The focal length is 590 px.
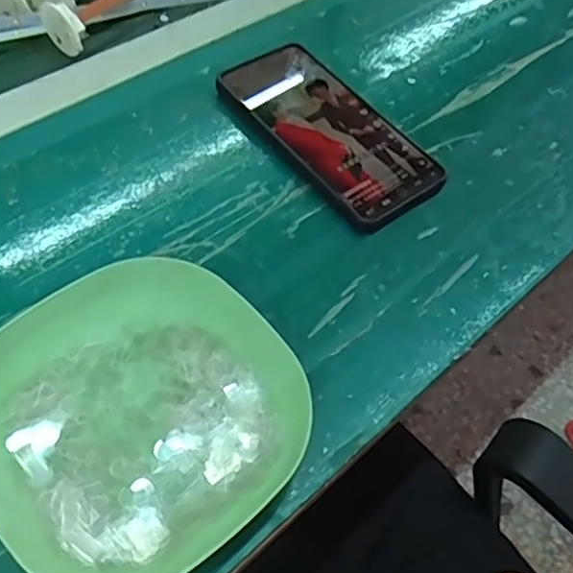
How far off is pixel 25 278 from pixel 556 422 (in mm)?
1070

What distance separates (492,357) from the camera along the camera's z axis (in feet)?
3.878

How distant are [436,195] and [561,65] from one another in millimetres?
197

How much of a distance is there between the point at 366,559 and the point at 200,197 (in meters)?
0.309

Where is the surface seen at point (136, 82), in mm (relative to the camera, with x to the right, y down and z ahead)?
(-110, -150, 430)

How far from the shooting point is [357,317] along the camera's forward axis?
33.3 centimetres

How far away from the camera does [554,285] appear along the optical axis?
4.287 feet

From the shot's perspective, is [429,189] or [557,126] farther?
[557,126]

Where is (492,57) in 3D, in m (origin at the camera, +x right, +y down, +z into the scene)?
(0.169, -0.188, 0.484)

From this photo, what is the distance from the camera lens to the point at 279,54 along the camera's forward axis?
0.441 m

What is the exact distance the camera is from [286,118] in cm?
40.2

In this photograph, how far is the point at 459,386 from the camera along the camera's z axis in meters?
1.148

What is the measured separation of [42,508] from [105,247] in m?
0.149

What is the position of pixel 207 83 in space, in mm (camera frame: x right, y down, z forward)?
(-58, -149, 432)

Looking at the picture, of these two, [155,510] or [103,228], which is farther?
[103,228]

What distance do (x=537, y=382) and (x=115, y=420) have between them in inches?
41.73

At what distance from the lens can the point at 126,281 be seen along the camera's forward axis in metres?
0.307

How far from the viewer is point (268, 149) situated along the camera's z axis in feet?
1.310

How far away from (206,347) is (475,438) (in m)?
0.919

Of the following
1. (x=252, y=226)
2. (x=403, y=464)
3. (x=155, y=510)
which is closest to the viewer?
(x=155, y=510)

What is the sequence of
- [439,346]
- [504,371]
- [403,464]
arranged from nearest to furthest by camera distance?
1. [439,346]
2. [403,464]
3. [504,371]

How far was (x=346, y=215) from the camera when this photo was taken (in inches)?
14.51

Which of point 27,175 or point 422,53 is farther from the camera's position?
point 422,53
